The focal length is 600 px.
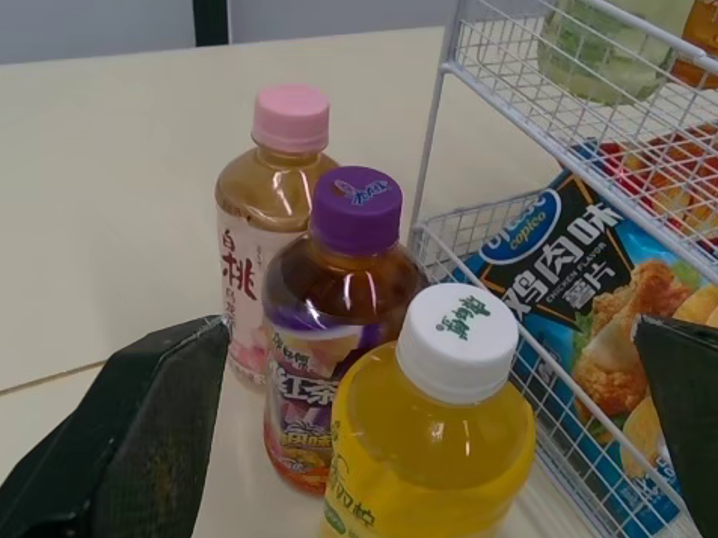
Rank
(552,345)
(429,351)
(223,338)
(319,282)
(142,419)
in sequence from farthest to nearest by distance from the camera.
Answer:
(552,345) → (319,282) → (429,351) → (223,338) → (142,419)

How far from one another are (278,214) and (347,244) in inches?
2.30

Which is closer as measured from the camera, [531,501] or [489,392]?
[489,392]

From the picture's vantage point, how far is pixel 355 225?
19.0 centimetres

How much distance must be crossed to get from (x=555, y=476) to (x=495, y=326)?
0.183 metres

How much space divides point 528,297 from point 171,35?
640 millimetres

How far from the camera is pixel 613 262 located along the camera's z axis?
0.273 m

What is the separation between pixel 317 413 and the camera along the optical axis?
23.6 cm

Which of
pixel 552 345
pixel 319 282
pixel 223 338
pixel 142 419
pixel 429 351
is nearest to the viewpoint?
pixel 142 419

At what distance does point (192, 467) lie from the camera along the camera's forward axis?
0.274 feet

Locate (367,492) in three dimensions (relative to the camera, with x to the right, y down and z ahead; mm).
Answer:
(3, 67, 177)

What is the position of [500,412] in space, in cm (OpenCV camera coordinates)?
(4.2, 4.2, 17.3)

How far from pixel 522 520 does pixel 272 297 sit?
6.71 inches

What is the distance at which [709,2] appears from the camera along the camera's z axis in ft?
0.746

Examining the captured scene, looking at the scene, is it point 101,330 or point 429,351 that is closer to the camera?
point 429,351

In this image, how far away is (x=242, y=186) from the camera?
0.249 meters

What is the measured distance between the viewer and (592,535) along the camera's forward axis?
0.920 feet

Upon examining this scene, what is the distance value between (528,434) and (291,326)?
0.087 meters

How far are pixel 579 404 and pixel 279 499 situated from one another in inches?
5.85

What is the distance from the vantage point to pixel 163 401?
73 millimetres

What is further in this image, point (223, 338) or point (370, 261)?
point (370, 261)

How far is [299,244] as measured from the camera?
0.220 m

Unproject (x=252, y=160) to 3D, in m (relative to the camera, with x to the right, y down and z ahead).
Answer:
(-0.044, -0.045, 0.253)
